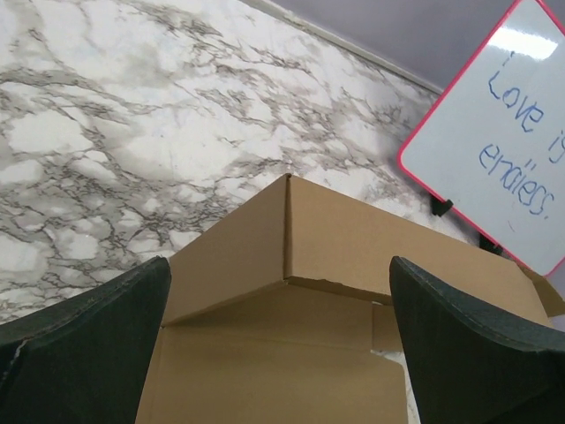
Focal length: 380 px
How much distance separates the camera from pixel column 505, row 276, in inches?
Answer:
12.5 in
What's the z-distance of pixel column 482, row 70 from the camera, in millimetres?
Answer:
544 mm
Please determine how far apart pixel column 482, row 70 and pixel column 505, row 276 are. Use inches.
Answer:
14.2 in
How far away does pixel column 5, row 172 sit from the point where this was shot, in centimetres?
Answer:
29.3 cm
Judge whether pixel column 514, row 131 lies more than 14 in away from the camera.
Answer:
yes
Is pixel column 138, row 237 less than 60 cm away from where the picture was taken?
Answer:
yes
